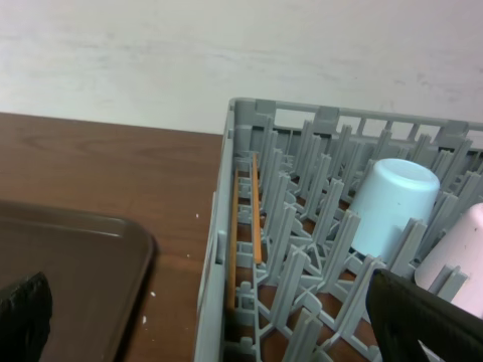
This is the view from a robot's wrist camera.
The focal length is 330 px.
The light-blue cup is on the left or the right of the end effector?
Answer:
Right.
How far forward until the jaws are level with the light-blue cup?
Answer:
187 mm.
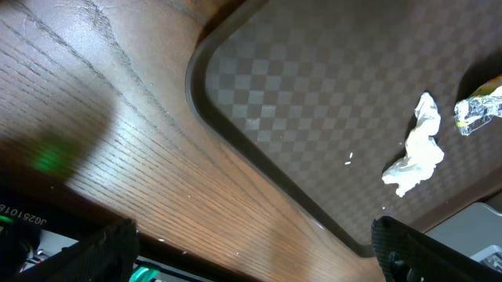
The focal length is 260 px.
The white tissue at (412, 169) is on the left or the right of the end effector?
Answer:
Right.
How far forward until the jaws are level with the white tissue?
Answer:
172 mm.
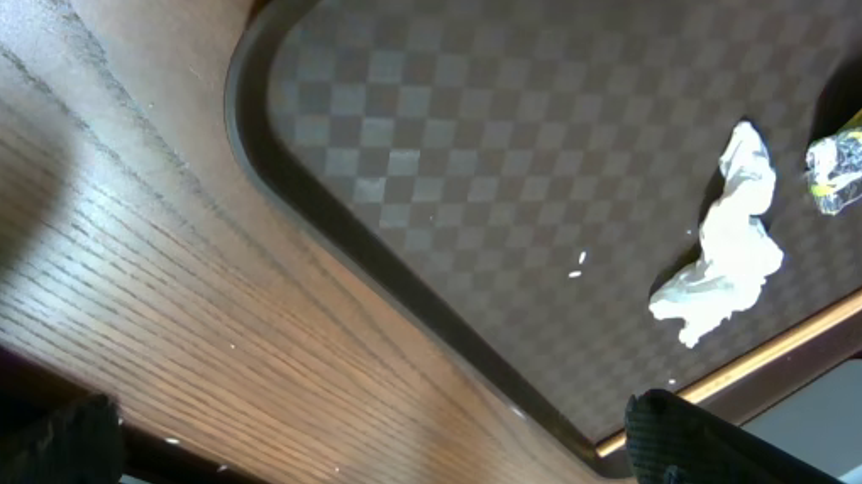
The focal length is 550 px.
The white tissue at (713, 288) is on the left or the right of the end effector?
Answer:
Right.
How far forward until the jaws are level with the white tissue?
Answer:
175 mm.
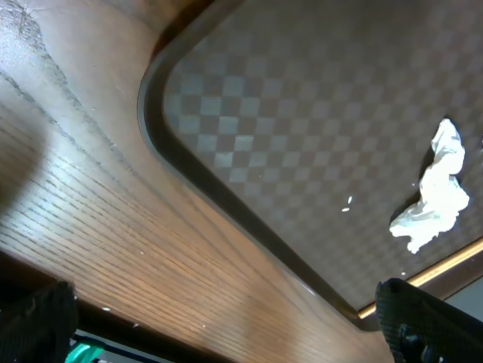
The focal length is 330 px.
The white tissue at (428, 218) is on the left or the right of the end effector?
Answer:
Right.
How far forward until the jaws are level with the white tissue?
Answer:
175 mm.
